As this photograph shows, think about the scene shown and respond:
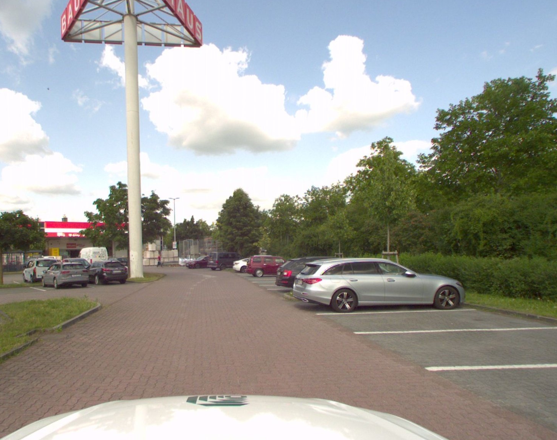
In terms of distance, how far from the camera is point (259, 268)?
27.0 meters

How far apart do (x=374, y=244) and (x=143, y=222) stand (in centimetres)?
1662

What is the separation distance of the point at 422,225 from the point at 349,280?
584 inches

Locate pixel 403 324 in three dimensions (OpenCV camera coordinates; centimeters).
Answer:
(267, 230, 863)

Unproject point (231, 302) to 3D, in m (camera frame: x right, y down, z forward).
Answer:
(-1.66, 2.74, 12.24)

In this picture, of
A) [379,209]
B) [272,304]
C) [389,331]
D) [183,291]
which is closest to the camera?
[389,331]

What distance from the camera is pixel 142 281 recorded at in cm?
2143

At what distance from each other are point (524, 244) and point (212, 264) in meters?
27.8

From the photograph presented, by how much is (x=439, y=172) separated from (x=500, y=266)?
689 inches

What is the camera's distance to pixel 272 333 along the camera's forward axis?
728 cm

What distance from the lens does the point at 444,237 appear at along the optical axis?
20996mm

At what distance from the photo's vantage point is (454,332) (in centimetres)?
779

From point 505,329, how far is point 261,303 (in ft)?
20.6

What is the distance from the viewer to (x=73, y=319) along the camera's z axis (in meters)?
7.76

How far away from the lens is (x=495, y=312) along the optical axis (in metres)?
10.3

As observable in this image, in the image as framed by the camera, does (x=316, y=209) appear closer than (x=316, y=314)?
No

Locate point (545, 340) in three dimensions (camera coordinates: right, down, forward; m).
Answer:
(4.51, 2.10, 7.21)

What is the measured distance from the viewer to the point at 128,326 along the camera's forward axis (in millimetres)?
7566

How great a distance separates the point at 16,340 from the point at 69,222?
3060 inches

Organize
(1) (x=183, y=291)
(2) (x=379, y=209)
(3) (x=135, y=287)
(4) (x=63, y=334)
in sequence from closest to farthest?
(4) (x=63, y=334) → (2) (x=379, y=209) → (1) (x=183, y=291) → (3) (x=135, y=287)

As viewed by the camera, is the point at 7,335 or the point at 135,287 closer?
the point at 7,335

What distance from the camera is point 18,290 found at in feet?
60.3

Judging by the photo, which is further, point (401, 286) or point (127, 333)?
point (401, 286)
